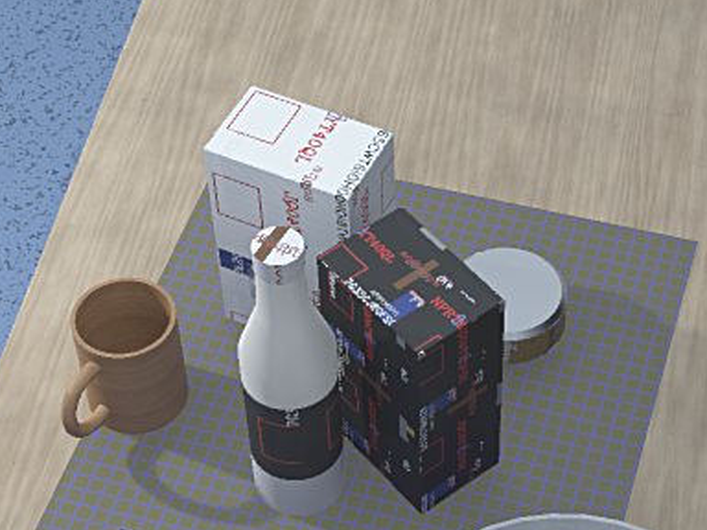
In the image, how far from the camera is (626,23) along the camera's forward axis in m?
1.583

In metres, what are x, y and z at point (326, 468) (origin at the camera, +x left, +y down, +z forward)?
(0.017, 0.130, 1.250)

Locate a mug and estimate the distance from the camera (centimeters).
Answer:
[126, 380], 128.2 centimeters

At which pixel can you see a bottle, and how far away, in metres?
(291, 383), 1.173 metres

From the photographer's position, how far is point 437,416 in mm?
1206

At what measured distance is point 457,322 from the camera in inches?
45.73

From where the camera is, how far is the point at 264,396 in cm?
118.7

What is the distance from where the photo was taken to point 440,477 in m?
1.258

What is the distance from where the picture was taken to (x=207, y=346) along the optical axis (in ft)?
4.508

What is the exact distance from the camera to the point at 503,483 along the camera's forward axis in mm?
1289

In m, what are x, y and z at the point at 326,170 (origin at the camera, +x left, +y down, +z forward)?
(0.017, -0.060, 1.246)

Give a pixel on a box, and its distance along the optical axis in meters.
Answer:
[415,357], 1.154 meters

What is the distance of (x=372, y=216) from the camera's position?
128.3 centimetres
